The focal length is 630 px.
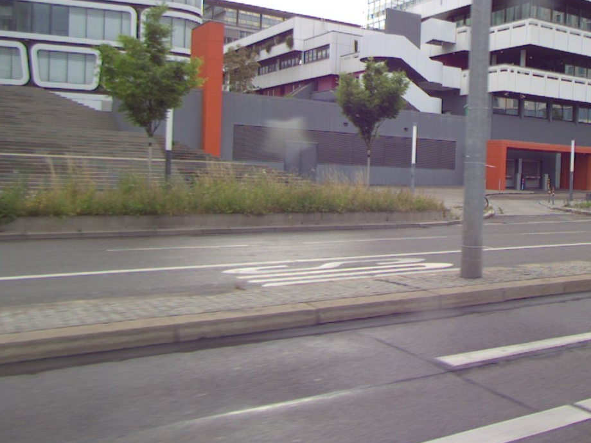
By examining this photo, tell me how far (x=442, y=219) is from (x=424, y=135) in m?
27.6

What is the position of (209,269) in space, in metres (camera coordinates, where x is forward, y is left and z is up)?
(9.83, 1.26, -0.68)

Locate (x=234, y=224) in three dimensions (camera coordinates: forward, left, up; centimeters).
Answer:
(1828, 166, -6)

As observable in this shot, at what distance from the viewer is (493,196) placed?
3513 centimetres

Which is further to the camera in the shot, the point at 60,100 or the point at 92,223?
the point at 60,100

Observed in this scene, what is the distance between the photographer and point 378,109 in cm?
2268

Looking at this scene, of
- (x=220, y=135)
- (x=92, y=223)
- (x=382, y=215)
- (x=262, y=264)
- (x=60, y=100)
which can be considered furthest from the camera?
(x=60, y=100)

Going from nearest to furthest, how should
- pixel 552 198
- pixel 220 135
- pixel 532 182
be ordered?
1. pixel 552 198
2. pixel 220 135
3. pixel 532 182

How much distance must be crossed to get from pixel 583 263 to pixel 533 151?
157 ft

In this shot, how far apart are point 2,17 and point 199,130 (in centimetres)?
2767

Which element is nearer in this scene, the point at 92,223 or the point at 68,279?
the point at 68,279

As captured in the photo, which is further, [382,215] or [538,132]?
[538,132]

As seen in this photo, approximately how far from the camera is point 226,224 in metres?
18.2

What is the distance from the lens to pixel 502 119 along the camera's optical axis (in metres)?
51.4

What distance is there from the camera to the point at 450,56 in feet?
188

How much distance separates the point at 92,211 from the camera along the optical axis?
56.7 ft

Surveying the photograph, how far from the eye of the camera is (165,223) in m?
17.6

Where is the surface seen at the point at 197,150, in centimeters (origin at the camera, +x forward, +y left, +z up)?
(3482, 517, 371)

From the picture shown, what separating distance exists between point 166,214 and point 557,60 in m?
52.2

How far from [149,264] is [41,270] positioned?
1501 millimetres

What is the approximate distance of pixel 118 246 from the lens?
43.0ft

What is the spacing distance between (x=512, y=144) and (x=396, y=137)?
12.3m

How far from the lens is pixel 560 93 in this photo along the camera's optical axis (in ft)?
172
